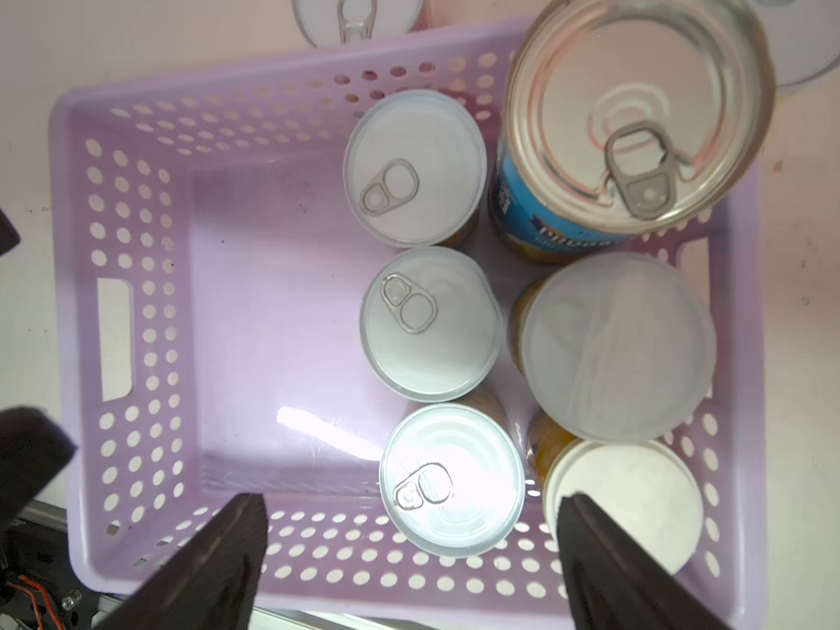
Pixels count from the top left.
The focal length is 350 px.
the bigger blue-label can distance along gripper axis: 8.1 cm.
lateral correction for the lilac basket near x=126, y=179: Left.
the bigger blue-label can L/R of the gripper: Right.
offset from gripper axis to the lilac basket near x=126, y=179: Left 19.1 cm / up 5.8 cm.
